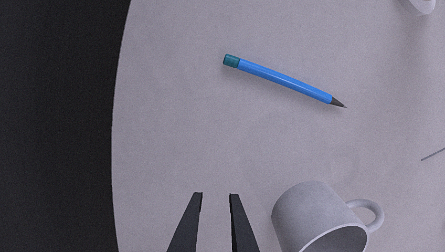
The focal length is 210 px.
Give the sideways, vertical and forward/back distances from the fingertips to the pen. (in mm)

right by 54 mm, up by 74 mm, forward by 55 mm

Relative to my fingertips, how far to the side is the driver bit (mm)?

right by 325 mm

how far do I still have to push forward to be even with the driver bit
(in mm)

61 mm

